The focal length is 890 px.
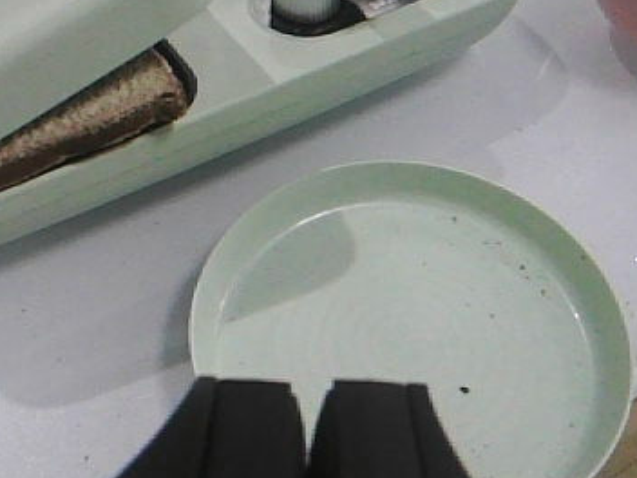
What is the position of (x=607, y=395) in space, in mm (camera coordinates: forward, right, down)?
(364, 118, 64)

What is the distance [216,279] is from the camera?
1.269ft

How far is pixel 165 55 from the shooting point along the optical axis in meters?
0.408

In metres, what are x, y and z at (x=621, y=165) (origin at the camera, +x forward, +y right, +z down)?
(0.461, 0.157, -0.038)

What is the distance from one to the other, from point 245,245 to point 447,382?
109 mm

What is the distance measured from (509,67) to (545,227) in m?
0.133

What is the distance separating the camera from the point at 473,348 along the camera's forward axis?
0.381 metres

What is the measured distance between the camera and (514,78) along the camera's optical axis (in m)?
0.499

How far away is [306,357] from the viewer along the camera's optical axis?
37.4 centimetres

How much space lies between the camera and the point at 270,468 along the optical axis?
94 millimetres

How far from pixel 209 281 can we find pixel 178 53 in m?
0.108

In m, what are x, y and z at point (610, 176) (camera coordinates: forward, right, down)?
(0.456, 0.149, -0.032)

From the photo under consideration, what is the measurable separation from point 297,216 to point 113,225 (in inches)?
3.44

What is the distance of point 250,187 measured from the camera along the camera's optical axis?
43.8 cm

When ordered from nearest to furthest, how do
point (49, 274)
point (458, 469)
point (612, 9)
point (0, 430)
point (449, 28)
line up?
point (458, 469) < point (0, 430) < point (49, 274) < point (449, 28) < point (612, 9)

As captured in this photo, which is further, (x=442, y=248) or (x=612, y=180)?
(x=612, y=180)

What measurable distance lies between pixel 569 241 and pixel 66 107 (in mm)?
225

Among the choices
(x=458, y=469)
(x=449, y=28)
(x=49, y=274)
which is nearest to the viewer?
(x=458, y=469)

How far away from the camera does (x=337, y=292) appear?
1.298 feet

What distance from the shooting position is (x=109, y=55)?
1.120 ft

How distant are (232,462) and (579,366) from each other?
309mm

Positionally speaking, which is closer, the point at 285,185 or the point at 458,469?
the point at 458,469

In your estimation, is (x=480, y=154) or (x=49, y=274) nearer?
(x=49, y=274)
